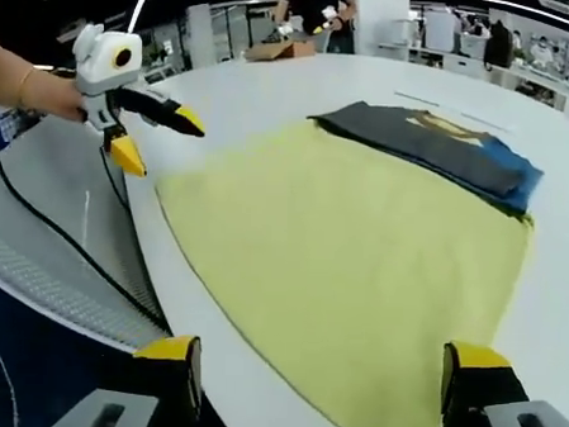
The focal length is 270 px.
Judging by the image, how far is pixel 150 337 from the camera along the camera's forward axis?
0.150 m

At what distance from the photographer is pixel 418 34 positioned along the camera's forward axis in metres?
1.877

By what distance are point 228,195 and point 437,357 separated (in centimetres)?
22.7

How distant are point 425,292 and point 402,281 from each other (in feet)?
0.056

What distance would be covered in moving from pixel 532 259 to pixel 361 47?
2.825 meters

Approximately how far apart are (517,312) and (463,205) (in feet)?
0.385

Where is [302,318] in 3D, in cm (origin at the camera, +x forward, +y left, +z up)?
(15.2, -1.0, -6.3)

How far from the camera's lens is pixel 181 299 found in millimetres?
180

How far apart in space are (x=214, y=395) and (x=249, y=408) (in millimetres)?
22

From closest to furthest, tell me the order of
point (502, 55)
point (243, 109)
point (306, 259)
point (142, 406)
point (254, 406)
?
point (142, 406)
point (254, 406)
point (306, 259)
point (243, 109)
point (502, 55)

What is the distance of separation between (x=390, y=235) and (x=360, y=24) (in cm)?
281.3

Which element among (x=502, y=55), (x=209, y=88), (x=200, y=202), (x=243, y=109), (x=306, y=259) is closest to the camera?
(x=306, y=259)

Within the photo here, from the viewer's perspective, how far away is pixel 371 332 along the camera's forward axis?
136 millimetres

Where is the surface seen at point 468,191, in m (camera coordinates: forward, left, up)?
(0.223, -0.183, 0.023)

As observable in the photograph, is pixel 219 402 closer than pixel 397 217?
Yes

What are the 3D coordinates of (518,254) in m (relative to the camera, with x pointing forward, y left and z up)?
(0.153, -0.188, -0.033)

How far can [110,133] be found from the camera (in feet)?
0.755

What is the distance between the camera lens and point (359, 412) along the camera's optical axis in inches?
4.02

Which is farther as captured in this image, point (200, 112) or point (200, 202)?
point (200, 112)

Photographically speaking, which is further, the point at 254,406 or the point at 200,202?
the point at 200,202

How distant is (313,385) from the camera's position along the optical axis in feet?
0.389

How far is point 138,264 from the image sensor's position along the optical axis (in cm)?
22.0

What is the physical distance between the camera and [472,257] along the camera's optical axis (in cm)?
16.2
